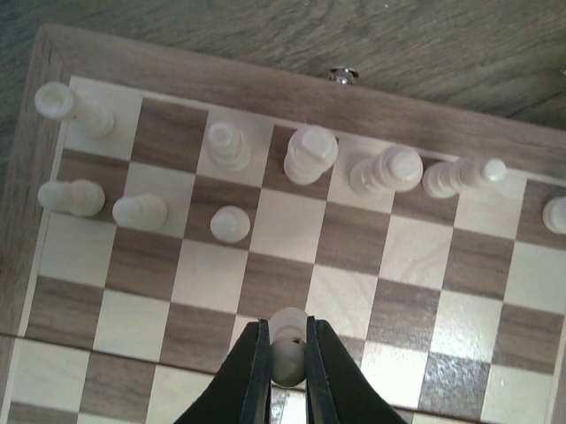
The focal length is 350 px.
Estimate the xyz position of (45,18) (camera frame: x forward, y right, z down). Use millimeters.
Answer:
(180, -127, -103)

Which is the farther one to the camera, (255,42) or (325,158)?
(255,42)

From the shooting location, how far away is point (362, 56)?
18.5 centimetres

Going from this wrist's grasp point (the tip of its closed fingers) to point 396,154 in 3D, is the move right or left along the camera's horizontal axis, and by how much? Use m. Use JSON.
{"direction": "right", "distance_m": 0.036}

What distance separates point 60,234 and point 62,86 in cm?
6.7

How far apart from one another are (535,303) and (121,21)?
0.829ft

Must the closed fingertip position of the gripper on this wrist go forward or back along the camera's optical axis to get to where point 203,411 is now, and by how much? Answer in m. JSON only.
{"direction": "back", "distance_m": 0.043}

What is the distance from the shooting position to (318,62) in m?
0.18

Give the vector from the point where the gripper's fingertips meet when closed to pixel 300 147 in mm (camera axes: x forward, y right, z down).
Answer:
(12, 4, -55)

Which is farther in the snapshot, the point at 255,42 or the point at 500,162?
the point at 255,42

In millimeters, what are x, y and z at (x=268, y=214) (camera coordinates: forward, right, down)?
(160, -8, 0)

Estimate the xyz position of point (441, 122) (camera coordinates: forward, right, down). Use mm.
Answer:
(162, 73, -44)

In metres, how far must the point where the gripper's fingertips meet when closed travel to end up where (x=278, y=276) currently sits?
0.07

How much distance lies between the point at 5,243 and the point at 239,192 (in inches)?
4.27

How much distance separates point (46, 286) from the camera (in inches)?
6.15

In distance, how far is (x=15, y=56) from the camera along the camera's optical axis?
180 mm

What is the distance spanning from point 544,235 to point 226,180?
6.01 inches

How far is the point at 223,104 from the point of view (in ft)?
0.52

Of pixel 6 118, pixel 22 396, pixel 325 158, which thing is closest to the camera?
pixel 325 158

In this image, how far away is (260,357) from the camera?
70 mm

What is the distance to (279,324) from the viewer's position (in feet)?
0.34

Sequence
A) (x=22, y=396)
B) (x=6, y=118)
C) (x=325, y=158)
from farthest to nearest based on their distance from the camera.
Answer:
(x=6, y=118) → (x=22, y=396) → (x=325, y=158)

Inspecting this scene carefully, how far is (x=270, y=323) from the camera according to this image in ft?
0.35

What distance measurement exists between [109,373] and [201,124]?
4.79 inches

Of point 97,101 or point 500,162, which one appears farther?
point 97,101

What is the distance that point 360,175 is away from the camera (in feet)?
0.49

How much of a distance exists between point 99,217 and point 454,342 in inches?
6.89
